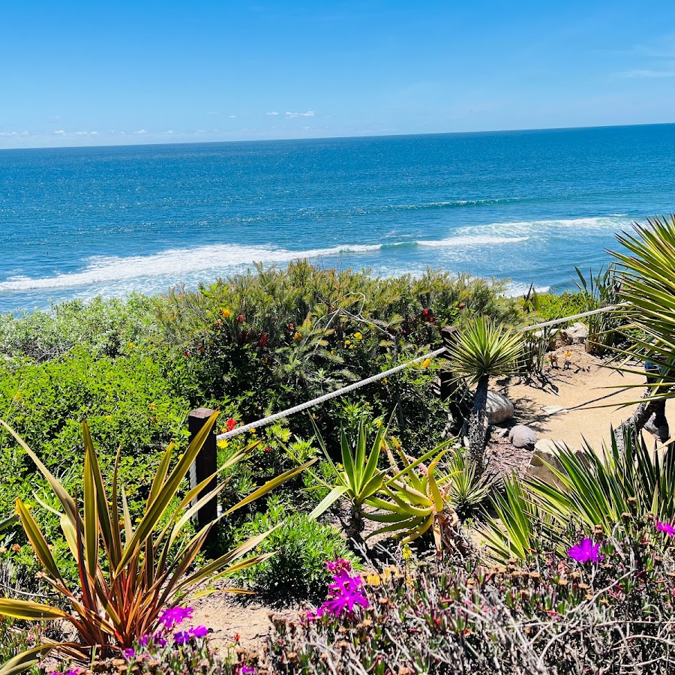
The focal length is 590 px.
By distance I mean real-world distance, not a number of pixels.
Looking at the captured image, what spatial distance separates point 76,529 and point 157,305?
2986mm

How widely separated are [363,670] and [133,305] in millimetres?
5768

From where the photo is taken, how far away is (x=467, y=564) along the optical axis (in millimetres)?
2336

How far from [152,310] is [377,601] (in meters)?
3.70

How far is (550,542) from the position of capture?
255 cm

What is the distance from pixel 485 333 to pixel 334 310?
1.32 metres

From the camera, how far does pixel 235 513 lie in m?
3.52

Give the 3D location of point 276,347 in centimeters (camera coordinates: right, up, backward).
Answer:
(-48, -8, -466)

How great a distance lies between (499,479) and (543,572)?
225 cm

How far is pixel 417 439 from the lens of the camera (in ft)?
15.5

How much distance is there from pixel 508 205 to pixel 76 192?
46692mm

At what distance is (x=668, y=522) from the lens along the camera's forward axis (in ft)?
8.14

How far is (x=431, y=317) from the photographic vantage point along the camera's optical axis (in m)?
5.62

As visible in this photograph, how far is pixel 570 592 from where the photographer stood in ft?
6.29

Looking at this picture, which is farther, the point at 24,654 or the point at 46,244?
the point at 46,244

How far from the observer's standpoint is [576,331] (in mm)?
8648

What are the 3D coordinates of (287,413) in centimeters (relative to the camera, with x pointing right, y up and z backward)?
(-30, -46, -361)

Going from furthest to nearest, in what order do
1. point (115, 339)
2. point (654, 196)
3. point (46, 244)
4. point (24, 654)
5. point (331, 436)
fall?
point (654, 196), point (46, 244), point (115, 339), point (331, 436), point (24, 654)

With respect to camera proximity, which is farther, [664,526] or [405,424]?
[405,424]

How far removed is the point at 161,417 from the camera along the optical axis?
3.67m

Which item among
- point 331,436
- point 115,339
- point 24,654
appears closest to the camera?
point 24,654

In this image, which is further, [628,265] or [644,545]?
[628,265]

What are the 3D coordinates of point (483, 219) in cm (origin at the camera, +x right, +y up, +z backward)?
(880, 712, -3566)
